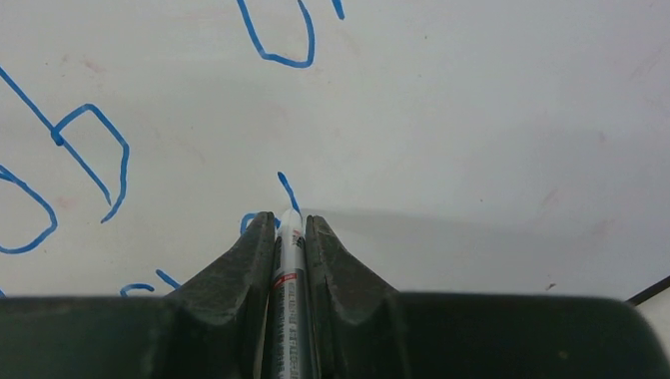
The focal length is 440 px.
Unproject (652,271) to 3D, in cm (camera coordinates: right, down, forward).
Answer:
(15.8, 4.1, 23.0)

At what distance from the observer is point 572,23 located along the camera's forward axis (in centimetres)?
17.9

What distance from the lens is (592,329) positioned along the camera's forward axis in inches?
1.34

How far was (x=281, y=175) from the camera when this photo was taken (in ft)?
0.592

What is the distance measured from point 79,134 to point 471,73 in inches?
6.24

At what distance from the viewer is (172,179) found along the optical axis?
0.173 meters

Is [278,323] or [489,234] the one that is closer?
[278,323]

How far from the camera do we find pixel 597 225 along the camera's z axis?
0.215 metres

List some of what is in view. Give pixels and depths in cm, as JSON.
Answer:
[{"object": "whiteboard", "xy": [497, 112], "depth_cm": 18.7}, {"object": "marker", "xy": [286, 302], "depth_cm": 9.7}]

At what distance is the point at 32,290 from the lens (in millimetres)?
178

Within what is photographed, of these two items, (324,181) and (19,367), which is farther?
(324,181)

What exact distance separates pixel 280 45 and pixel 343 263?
99 millimetres

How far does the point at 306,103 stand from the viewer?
0.565 ft

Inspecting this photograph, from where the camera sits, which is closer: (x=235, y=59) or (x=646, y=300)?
(x=235, y=59)

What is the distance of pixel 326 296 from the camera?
7.9cm

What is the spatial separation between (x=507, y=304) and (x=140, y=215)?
0.557 ft

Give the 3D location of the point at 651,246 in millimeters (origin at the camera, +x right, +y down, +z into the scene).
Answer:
(154, 28, 225)

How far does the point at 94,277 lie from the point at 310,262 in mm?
125
